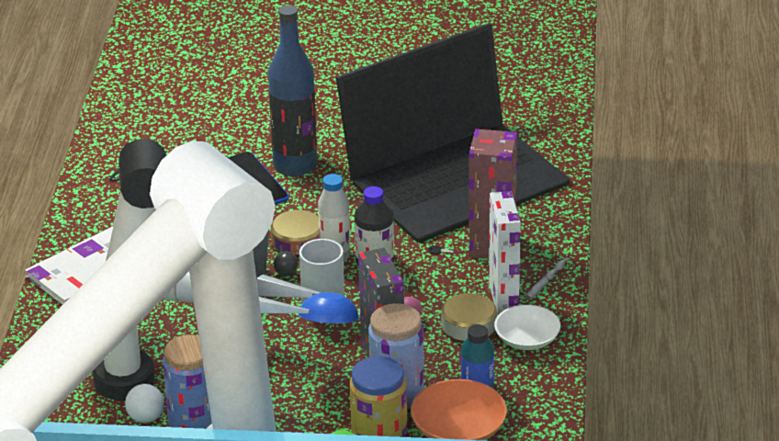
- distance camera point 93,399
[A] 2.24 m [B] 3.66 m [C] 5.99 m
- [B] 3.66 m
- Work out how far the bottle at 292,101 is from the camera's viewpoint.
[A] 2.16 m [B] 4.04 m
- [B] 4.04 m
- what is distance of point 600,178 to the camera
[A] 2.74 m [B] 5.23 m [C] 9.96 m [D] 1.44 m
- [B] 5.23 m
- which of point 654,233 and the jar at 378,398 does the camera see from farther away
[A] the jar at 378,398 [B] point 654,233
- [B] point 654,233
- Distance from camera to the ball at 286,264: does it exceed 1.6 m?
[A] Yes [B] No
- [A] Yes
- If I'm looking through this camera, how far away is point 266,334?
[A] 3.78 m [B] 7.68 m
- [A] 3.78 m
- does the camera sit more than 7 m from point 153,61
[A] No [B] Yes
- [A] No
